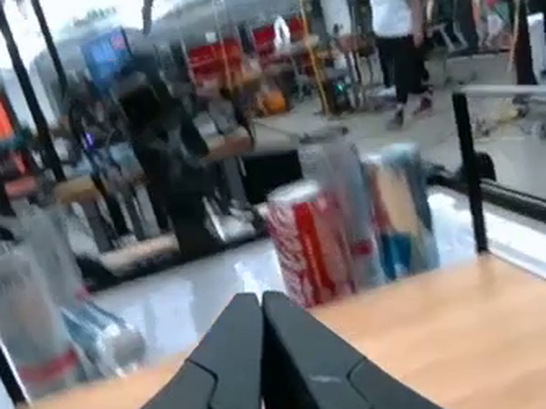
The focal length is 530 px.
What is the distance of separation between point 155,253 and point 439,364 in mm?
511

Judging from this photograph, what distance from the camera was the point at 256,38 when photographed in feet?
11.643

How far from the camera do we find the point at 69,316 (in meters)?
0.525

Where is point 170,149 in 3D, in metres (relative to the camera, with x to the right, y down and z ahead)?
(-0.110, -0.059, 0.559)

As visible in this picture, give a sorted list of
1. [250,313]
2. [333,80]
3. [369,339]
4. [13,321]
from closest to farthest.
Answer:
[250,313], [369,339], [13,321], [333,80]

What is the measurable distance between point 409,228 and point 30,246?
34.6cm

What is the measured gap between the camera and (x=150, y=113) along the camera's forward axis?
1.934 ft

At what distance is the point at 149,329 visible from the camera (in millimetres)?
549

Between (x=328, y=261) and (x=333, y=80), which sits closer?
(x=328, y=261)

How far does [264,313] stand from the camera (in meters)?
0.093

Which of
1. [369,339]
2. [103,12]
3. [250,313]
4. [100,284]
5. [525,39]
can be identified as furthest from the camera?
[103,12]

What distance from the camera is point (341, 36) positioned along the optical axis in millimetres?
3563

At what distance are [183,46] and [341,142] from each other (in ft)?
10.659

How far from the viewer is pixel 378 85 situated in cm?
363.8

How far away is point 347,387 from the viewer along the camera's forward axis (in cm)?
6.8

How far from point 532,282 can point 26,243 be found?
40.8 centimetres

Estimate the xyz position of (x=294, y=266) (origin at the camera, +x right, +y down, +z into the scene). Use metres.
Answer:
(0.018, 0.057, 0.483)

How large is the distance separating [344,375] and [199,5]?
3.706 m

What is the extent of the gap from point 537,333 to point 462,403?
78 millimetres

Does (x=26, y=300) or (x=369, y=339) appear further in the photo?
(x=26, y=300)

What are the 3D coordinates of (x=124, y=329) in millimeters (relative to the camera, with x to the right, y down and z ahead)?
(-141, 119, 483)

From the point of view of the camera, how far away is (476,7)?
10.141ft

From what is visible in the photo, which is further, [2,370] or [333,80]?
[333,80]
